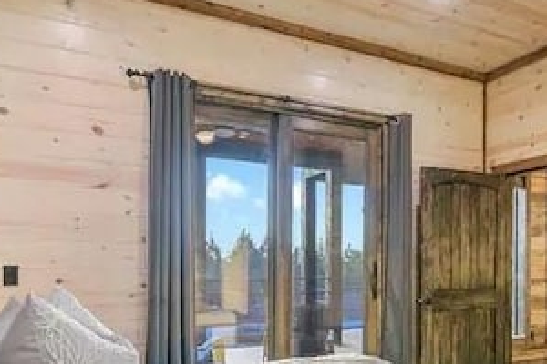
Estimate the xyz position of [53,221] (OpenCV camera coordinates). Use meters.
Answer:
(-1.29, 0.26, 3.28)

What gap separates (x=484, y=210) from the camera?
4.35 metres

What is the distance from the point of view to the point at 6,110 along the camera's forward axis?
3.27 m

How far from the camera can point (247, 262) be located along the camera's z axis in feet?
12.5

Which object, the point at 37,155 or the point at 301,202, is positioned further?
the point at 301,202

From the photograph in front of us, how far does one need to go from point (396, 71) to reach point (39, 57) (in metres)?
2.59

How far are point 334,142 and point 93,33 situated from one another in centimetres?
182

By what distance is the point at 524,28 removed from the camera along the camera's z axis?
3949mm

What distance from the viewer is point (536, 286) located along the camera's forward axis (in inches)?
225

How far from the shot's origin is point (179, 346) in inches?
127

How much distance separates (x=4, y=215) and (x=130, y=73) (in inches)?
45.0

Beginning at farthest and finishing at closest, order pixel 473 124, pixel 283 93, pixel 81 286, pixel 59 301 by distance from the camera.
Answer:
pixel 473 124 → pixel 283 93 → pixel 81 286 → pixel 59 301

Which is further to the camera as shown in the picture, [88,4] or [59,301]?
[88,4]

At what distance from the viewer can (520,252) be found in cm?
580

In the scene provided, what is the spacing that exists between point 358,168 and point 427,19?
1192 millimetres

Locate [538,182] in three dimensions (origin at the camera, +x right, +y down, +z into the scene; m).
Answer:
(3.11, 0.02, 5.96)

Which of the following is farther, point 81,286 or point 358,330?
point 358,330

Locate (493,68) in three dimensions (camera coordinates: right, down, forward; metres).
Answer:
(1.95, -0.98, 4.68)

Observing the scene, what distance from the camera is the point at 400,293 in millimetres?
3982

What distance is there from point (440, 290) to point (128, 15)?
2.99 meters

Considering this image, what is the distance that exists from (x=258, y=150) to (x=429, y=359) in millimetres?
2131

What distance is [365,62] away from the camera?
170 inches

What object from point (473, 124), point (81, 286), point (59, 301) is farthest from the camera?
point (473, 124)
